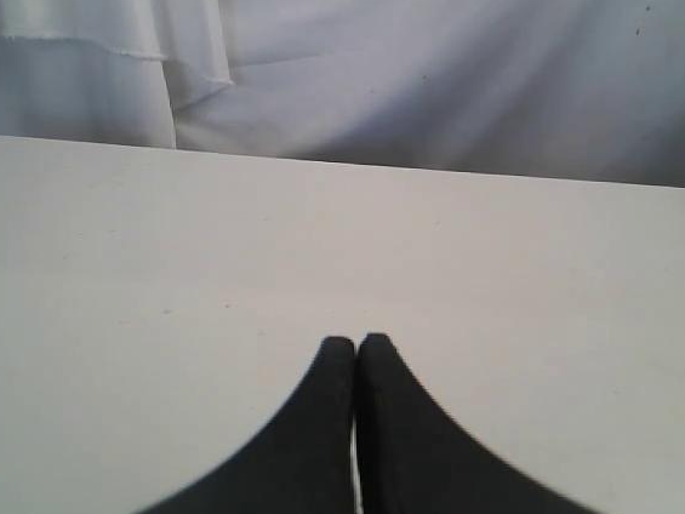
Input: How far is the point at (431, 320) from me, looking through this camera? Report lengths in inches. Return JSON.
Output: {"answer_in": 17.8}
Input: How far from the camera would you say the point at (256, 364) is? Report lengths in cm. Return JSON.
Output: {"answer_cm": 40.1}
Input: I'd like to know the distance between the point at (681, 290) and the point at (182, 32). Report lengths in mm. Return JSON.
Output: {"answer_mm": 689}
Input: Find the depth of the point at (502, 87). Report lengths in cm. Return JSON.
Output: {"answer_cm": 85.6}
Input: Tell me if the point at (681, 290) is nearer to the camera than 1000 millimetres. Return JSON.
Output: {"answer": true}
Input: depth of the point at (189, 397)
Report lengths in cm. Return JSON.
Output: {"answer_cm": 37.2}
